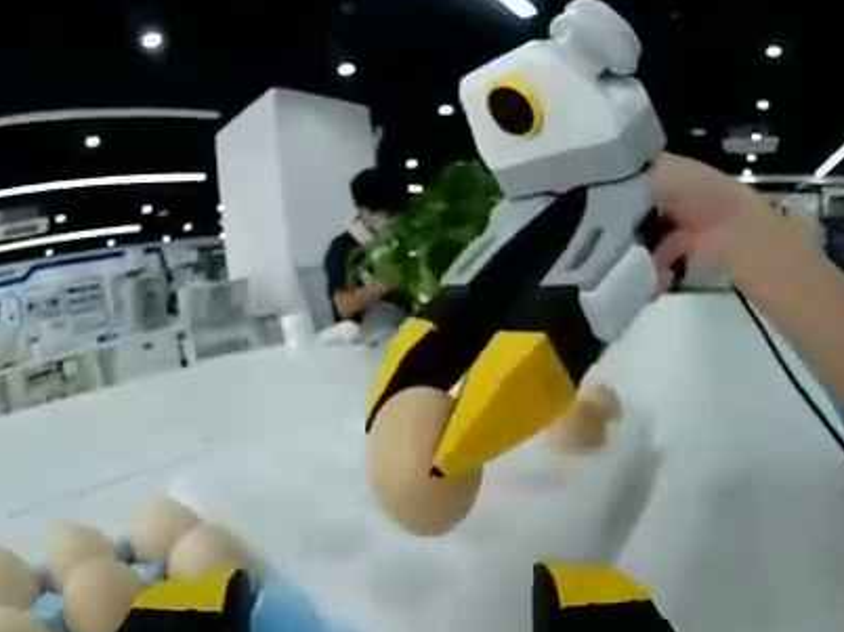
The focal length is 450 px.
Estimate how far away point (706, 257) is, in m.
0.178
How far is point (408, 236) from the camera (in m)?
0.753
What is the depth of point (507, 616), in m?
0.142
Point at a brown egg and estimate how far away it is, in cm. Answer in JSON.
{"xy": [423, 502], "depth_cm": 13.3}
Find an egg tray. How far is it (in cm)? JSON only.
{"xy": [51, 612], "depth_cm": 12.4}
